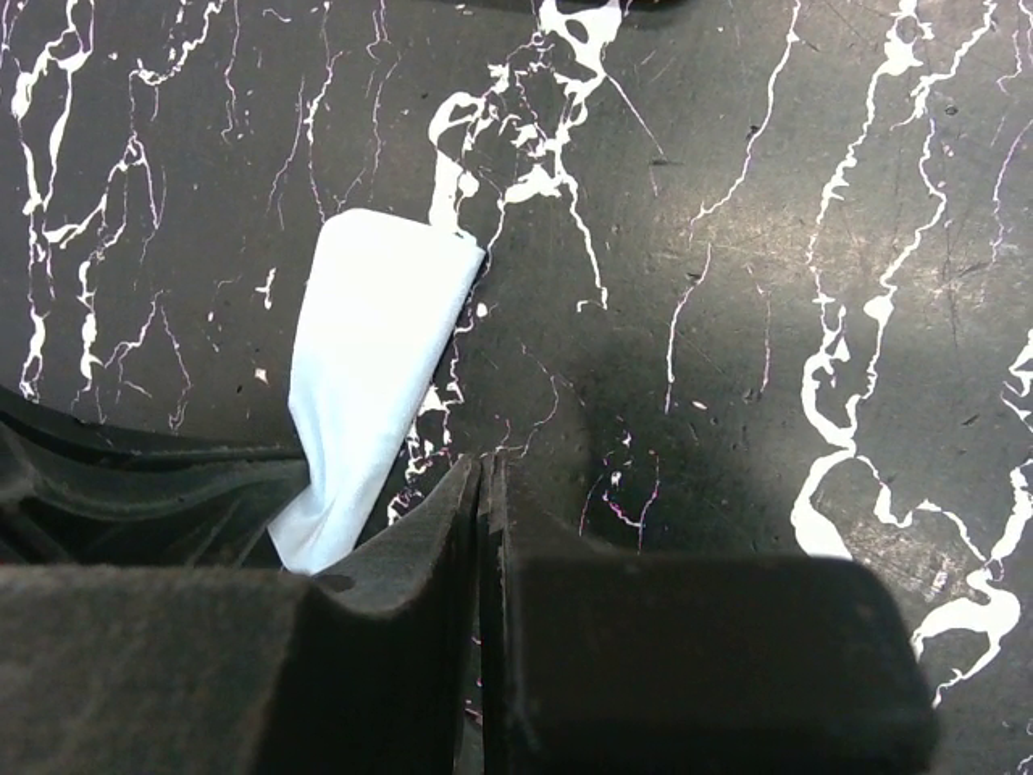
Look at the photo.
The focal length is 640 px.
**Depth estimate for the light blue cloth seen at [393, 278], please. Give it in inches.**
9.0

